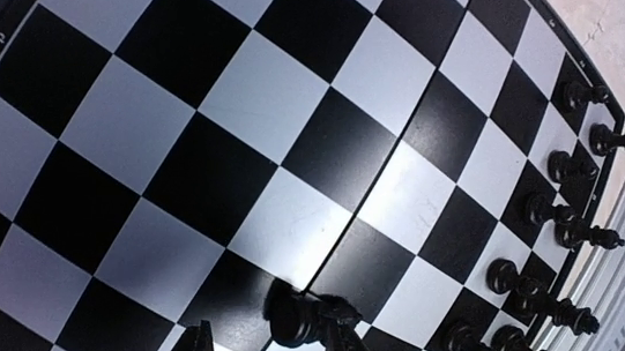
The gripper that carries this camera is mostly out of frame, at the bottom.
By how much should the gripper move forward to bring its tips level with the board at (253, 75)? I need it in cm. 6.2
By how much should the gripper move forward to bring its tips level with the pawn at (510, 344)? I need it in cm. 2.9
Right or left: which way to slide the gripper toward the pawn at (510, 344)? right
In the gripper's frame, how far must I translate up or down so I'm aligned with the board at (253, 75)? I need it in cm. up by 4.9
